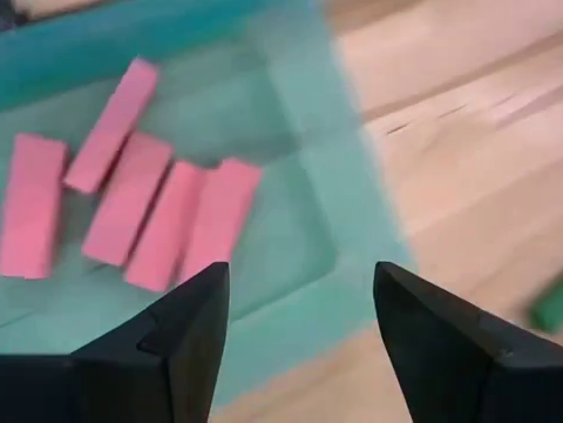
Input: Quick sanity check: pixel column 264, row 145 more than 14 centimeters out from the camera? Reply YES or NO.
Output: YES
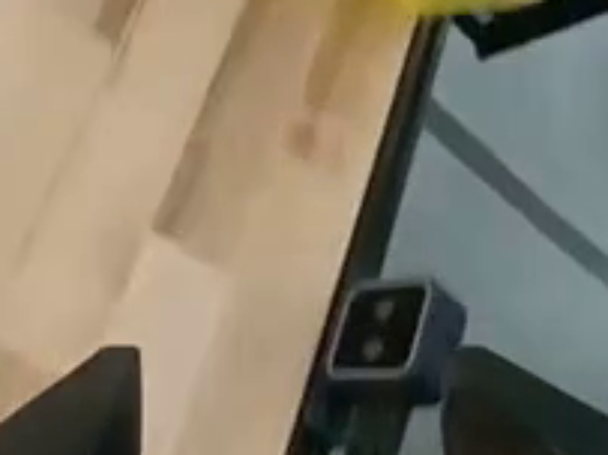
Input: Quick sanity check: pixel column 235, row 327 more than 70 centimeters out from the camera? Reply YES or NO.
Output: NO
